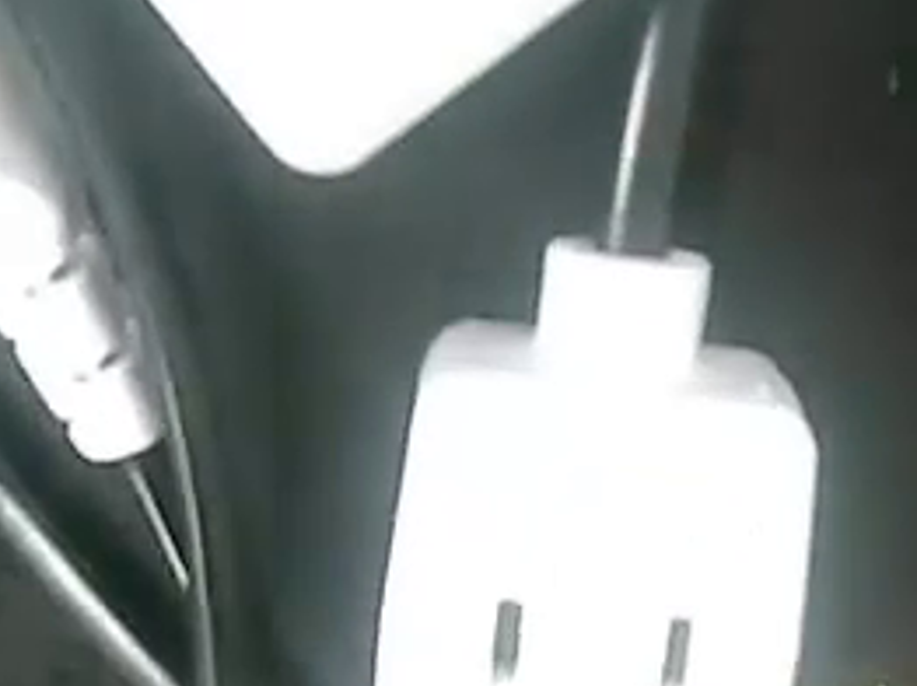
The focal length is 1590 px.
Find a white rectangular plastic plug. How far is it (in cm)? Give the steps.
Position in the image: (589, 645)
Opposite edges: (386, 602), (796, 653)
Size in the image = √((796 - 386)² + (653 - 602)²) = 413 px
Actual size ≈ 2.8 cm
Distance from the camera = focal length · actual size / size in the image = 1590 · 2.8 / 413 = 10.8 cm
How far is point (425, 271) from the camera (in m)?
0.12
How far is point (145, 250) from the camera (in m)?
0.11
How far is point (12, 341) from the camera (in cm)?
12.3
